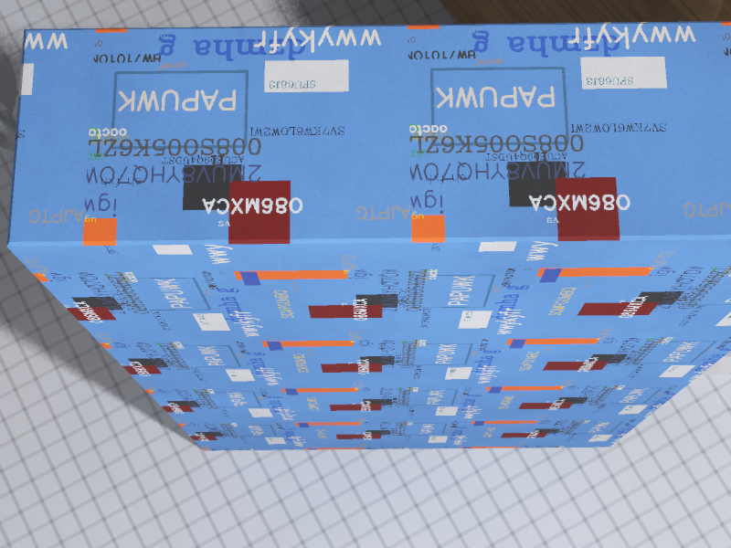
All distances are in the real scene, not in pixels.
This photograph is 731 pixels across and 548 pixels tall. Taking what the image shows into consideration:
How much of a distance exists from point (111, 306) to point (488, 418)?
208mm

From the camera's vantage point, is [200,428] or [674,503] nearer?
[200,428]

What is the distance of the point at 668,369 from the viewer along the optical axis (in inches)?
15.32

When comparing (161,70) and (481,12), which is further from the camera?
(481,12)

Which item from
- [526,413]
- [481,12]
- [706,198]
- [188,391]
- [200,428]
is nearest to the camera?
[706,198]

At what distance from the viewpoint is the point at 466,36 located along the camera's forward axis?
27.3 cm

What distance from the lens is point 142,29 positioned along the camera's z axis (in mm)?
274

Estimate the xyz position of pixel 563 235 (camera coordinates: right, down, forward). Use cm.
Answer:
(4.2, -0.8, 26.0)

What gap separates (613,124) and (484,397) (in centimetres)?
18.5

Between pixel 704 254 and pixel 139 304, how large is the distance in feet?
0.45

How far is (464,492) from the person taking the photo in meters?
0.55

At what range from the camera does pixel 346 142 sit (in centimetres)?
26.6

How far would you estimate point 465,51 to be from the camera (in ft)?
0.89

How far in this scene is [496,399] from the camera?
438mm

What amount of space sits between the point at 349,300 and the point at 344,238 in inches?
1.86

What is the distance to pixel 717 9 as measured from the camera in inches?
16.06

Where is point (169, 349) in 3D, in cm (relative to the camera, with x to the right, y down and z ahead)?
(-5.8, 2.2, 35.7)

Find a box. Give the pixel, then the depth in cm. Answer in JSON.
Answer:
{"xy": [386, 224], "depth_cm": 26.1}
